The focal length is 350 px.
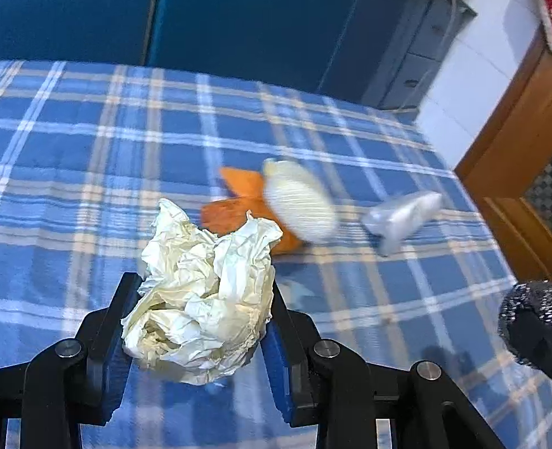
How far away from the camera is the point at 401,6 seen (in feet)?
2.519

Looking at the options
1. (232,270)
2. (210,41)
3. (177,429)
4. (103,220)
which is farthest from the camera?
(210,41)

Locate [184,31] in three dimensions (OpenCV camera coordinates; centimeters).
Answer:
(-13.6, -31.0, 47.8)

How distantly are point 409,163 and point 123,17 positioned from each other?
0.430 m

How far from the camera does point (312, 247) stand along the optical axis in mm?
234

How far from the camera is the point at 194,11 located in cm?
46.0

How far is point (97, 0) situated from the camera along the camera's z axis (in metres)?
0.347

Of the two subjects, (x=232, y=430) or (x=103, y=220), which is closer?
(x=232, y=430)

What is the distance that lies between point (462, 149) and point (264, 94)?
1282 mm

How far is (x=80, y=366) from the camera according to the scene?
6.7 cm

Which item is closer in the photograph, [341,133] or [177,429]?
[177,429]

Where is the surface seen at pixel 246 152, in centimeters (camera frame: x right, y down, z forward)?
(-2.3, -5.8, 27.4)

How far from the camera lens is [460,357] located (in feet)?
0.716

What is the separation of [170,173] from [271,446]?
18.4cm

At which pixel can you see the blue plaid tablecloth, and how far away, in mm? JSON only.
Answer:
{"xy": [30, 168], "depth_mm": 186}

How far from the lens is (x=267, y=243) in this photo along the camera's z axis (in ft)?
0.362

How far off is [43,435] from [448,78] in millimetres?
1559

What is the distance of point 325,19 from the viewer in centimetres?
64.9
